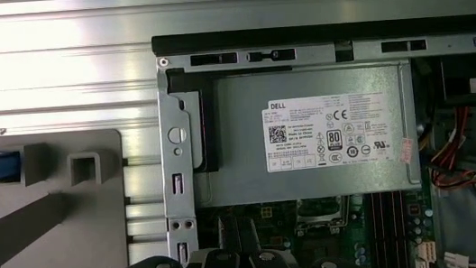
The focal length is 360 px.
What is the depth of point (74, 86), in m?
0.37
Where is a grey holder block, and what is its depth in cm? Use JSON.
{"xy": [97, 164], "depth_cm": 32.6}
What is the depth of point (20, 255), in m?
0.36
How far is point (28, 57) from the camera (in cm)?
37.4
